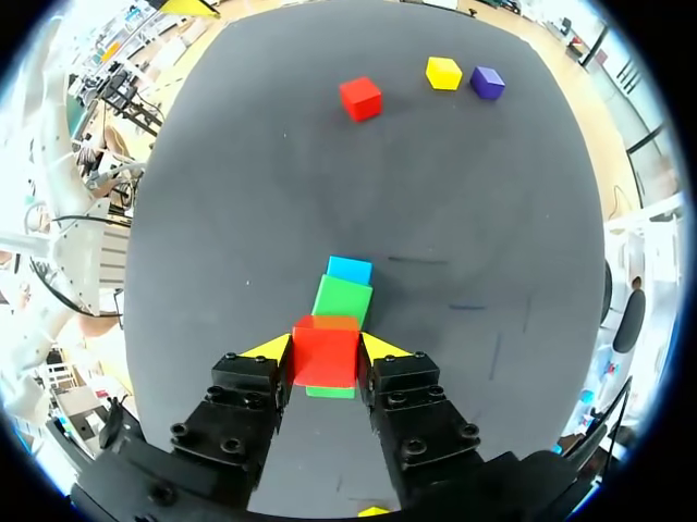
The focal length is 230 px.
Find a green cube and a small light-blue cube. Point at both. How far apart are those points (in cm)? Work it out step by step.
Green cube: pixel (340, 298), depth ≈ 12.9 cm
Small light-blue cube: pixel (354, 271), depth ≈ 15.7 cm
Offset in the image plane ≈ 1.7 cm
Depth offset = 15.7 - 12.9 = 2.8 cm
Distance = √(offset in the image plane² + depth offset²) = √(1.7² + 2.8²) = 3.3 cm
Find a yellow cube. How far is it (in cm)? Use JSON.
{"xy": [443, 73], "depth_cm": 16.7}
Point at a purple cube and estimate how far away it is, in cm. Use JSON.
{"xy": [485, 89], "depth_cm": 17.1}
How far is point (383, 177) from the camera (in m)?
0.19
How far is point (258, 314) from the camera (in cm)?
19.5
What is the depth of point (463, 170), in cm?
18.2
